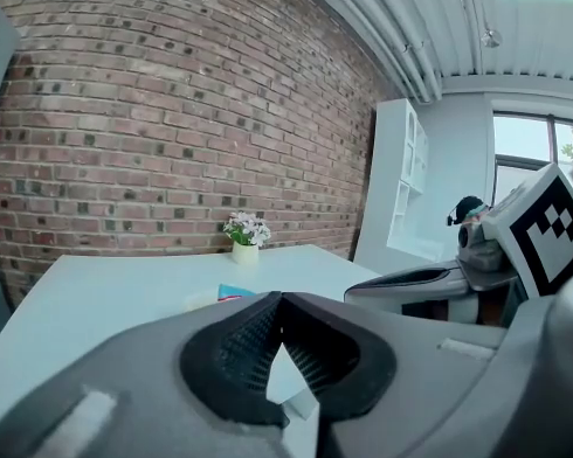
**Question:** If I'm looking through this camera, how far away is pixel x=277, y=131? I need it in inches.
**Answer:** I'd estimate 30.0 inches.

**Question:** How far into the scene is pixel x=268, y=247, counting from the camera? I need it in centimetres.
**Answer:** Approximately 92.0 centimetres.

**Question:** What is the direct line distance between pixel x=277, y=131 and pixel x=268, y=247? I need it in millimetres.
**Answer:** Just about 585 millimetres.

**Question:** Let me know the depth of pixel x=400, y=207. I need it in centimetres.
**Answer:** Maybe 129.7 centimetres.

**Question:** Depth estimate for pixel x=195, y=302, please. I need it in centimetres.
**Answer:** It's about 27.3 centimetres away.

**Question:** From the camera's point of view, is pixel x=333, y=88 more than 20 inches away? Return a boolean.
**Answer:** True

